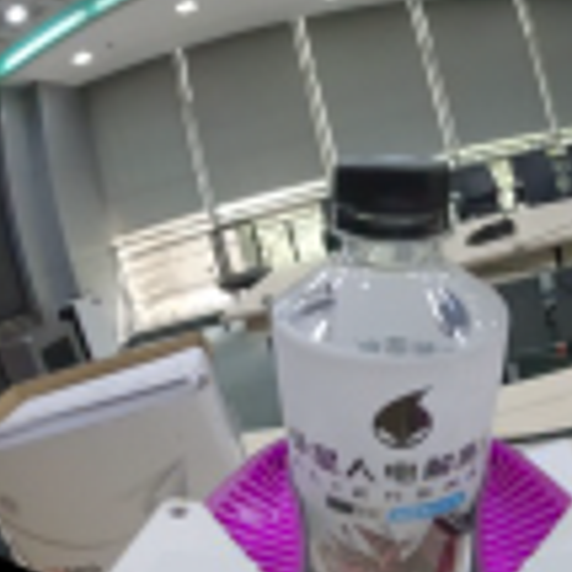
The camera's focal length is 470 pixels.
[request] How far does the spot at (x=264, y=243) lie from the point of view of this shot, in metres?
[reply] 5.139 metres
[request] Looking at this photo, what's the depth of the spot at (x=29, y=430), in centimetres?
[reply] 39.8 centimetres
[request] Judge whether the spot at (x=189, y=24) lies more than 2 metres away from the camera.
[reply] Yes
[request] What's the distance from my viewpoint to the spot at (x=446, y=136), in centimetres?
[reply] 485.4 centimetres
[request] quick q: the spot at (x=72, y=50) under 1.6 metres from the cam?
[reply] No
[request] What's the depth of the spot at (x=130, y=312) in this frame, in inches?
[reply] 210.6 inches
